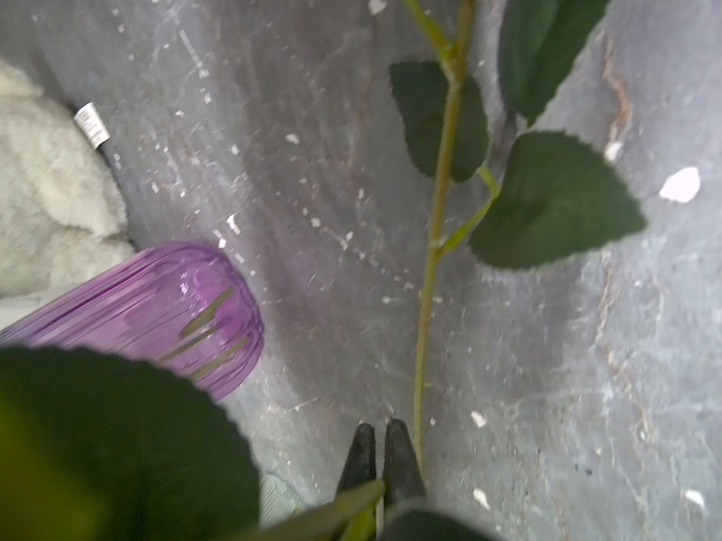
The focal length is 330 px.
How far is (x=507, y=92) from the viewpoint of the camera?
0.288ft

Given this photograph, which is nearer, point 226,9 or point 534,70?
point 534,70

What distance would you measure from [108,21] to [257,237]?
14.6 centimetres

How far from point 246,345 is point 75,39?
0.736ft

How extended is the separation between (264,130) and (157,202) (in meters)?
0.15

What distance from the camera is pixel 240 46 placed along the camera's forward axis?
14.1cm

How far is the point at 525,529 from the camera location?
157 millimetres

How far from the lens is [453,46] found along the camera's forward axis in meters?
0.09

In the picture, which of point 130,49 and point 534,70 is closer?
point 534,70

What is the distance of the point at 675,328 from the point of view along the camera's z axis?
8.6 cm

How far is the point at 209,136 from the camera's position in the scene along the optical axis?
18.2 centimetres

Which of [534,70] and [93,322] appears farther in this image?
[93,322]

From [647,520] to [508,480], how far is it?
0.166ft

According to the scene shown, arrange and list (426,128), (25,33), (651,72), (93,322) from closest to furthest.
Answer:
(651,72)
(426,128)
(93,322)
(25,33)

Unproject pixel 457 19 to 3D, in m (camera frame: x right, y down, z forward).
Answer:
(0.027, -0.066, 0.088)

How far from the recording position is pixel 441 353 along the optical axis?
14.4 cm

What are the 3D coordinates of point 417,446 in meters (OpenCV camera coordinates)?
(0.032, 0.090, 0.181)

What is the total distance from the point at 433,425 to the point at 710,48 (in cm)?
16.1

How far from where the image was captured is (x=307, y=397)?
0.24 metres

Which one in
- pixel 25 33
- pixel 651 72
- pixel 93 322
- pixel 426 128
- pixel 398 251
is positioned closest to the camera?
pixel 651 72

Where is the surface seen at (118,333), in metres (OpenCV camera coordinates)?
(-0.133, 0.032, 0.190)

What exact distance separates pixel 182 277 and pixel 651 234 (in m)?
0.23

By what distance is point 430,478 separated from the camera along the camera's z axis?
187mm
